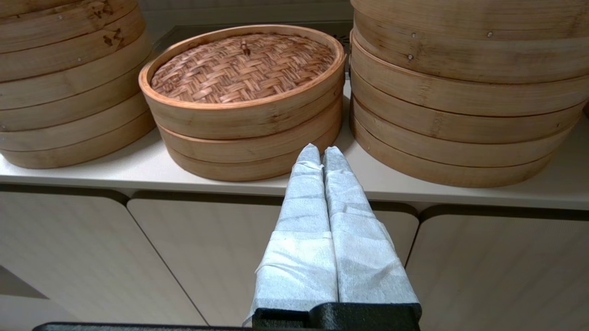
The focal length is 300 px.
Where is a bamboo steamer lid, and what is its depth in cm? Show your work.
Position in the image: (238, 78)
Edges: (145, 95), (343, 69)
Span in the image = sqrt((343 - 145)^2 + (95 - 69)^2) = 200 px
True span: about 23.7 cm
Distance from the camera = focal length * true span / span in the image = 300 * 23.7 / 200 = 35.5 cm
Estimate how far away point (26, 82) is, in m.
0.364
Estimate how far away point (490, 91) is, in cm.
27.1
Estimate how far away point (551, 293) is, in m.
0.455
